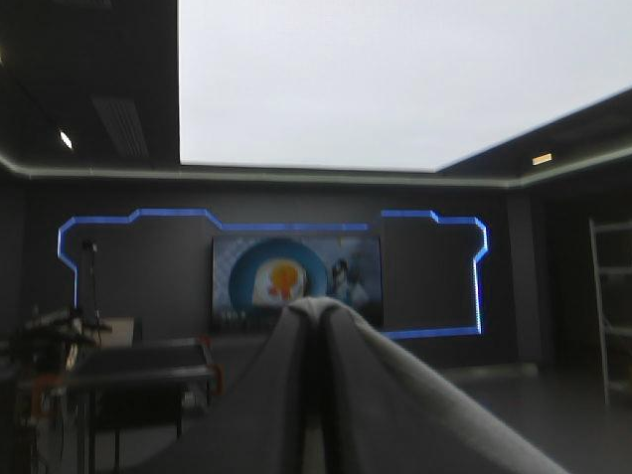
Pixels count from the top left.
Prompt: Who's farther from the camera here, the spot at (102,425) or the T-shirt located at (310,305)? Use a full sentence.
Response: In terms of distance to the camera, between the spot at (102,425) and the T-shirt located at (310,305) the larger belongs to the spot at (102,425).

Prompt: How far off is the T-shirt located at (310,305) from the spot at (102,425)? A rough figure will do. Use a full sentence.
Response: Measured point to point, the spot at (102,425) and the T-shirt located at (310,305) are 2.4 meters apart.

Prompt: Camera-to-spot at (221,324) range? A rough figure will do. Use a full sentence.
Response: The camera sees the spot at (221,324) at a depth of 4.0 meters.

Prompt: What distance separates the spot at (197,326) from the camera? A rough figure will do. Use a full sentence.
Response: From the viewpoint of this photo, the spot at (197,326) is 4.0 meters away.

